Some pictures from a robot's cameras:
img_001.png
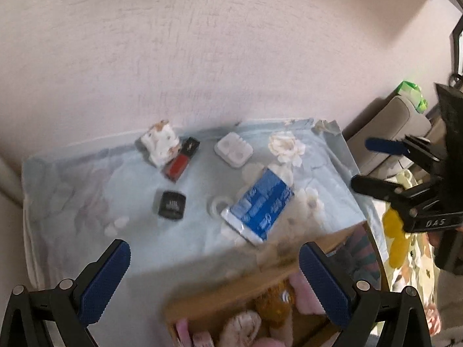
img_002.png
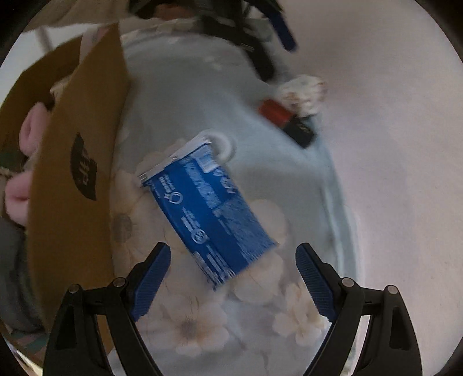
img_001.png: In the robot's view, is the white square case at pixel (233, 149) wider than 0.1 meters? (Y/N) N
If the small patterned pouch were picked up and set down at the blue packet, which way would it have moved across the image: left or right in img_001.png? Right
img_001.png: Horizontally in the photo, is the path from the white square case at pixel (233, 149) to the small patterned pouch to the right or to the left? Left
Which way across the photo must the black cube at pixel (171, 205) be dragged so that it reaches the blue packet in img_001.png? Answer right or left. Right
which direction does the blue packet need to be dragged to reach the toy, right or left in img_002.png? Right
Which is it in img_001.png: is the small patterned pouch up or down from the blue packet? Up
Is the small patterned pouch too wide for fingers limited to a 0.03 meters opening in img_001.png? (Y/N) Y
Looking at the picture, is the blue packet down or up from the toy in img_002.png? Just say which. Down
